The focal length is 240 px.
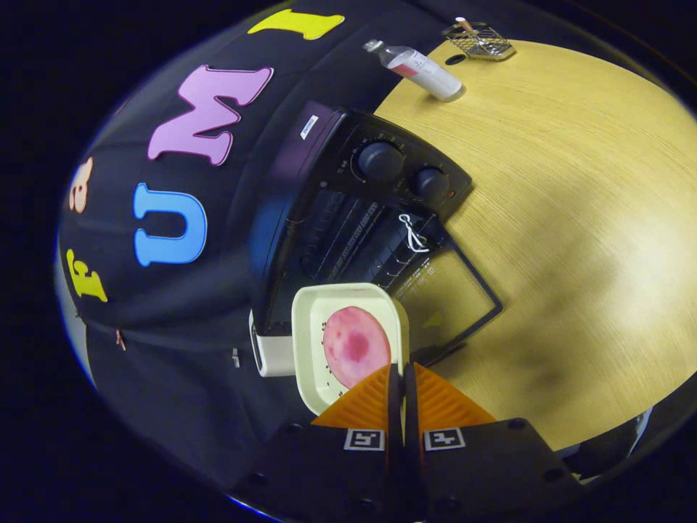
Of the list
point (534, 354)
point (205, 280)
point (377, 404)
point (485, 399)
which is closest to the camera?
point (377, 404)

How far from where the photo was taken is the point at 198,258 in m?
0.720

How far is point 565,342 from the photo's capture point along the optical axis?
149 millimetres

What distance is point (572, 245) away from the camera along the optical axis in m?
0.156

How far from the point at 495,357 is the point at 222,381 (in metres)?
0.956

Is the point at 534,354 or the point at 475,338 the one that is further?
the point at 475,338

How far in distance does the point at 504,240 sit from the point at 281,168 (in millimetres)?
276

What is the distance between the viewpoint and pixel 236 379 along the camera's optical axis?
0.763m

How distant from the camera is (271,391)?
0.753 meters

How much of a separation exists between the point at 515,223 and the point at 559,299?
111 millimetres

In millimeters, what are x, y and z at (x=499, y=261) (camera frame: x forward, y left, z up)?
(229, -169, 1)

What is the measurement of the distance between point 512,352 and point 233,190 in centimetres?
77.6

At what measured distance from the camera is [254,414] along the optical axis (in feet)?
2.111

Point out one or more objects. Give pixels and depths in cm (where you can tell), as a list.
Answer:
- food (355, 346)
- toaster oven (365, 219)
- tray (307, 341)
- table (582, 219): 14.5 cm

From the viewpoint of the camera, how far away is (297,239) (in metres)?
0.220

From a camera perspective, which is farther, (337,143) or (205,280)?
(205,280)

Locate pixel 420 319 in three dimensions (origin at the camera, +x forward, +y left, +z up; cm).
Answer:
(32.3, -10.2, -9.6)

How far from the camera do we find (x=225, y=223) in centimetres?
69.0
